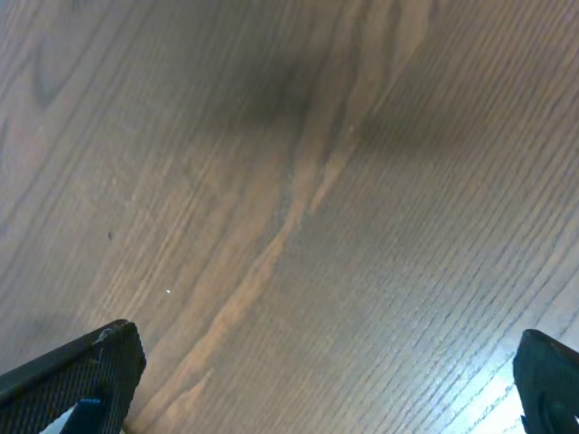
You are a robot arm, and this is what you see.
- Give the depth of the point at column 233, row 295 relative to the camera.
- ~0.295 metres
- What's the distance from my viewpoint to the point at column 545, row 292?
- ~0.215 metres
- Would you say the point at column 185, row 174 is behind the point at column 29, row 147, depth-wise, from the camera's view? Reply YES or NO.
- NO
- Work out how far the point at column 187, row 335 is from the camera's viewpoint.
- ~0.312 metres
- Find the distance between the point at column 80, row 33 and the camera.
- ~0.351 metres
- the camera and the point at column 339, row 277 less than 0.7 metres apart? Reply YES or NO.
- YES
